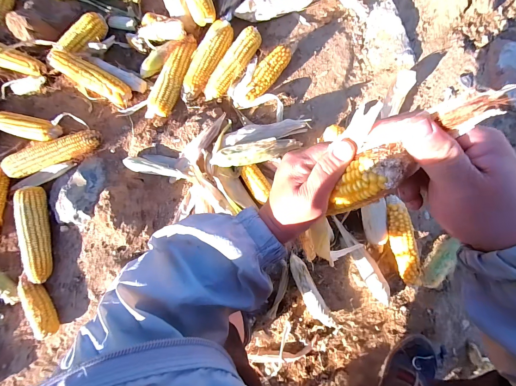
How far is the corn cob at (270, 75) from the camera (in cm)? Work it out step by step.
Edge pixels: (289, 46), (246, 99)
Physical span ~ 14.7 cm
Apparent span = sqrt((289 - 246)**2 + (99 - 46)**2) = 68 px
Focal length ~ 260 px
Depth = focal length * physical span / apparent span = 260 * 14.7 / 68 = 56.2 cm
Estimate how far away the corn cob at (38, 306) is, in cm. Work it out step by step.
Edge pixels: (23, 273), (50, 335)
Physical span ~ 13.4 cm
Apparent span = sqrt((50 - 23)**2 + (335 - 273)**2) = 68 px
Depth = focal length * physical span / apparent span = 260 * 13.4 / 68 = 51.2 cm
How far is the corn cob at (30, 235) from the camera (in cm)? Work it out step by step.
Edge pixels: (28, 187), (40, 284)
Physical span ~ 19.7 cm
Apparent span = sqrt((40 - 28)**2 + (284 - 187)**2) = 98 px
Depth = focal length * physical span / apparent span = 260 * 19.7 / 98 = 52.3 cm
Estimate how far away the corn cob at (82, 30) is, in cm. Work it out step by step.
Edge pixels: (66, 51), (102, 16)
Physical span ~ 11.5 cm
Apparent span = sqrt((102 - 66)**2 + (51 - 16)**2) = 50 px
Depth = focal length * physical span / apparent span = 260 * 11.5 / 50 = 59.8 cm
